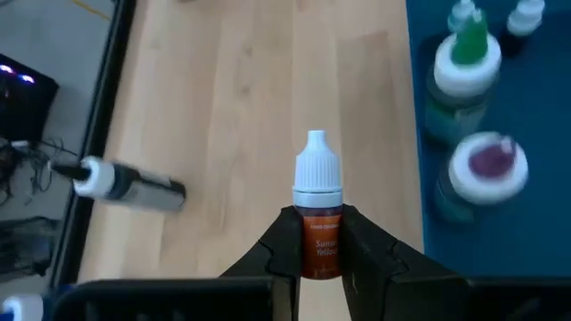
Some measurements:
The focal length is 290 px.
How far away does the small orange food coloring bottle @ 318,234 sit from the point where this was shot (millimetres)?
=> around 92 millimetres
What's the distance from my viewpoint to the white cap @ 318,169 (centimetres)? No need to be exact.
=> around 9 centimetres
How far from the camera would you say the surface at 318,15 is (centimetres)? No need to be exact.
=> around 30 centimetres
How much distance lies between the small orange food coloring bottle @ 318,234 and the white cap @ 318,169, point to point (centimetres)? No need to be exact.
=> around 2 centimetres
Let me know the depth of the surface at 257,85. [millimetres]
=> around 302 millimetres
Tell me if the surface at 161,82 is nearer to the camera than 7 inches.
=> no
